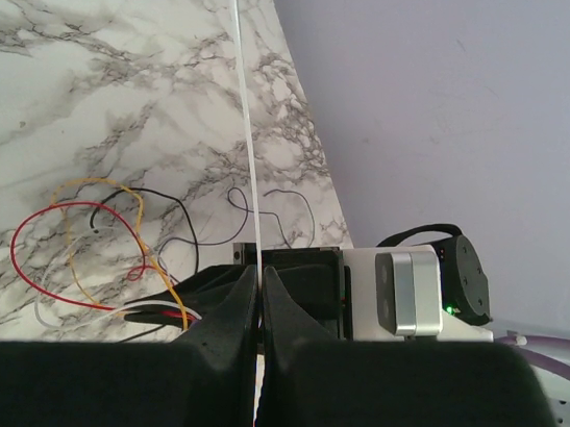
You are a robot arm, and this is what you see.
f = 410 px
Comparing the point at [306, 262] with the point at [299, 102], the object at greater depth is the point at [299, 102].
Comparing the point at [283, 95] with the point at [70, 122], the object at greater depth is the point at [283, 95].
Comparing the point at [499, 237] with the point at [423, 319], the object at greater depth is the point at [499, 237].
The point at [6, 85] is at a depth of 32.3 centimeters.
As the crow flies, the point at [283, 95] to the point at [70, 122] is 40.0 centimeters.
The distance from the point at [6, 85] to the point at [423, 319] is 35.6 centimeters.
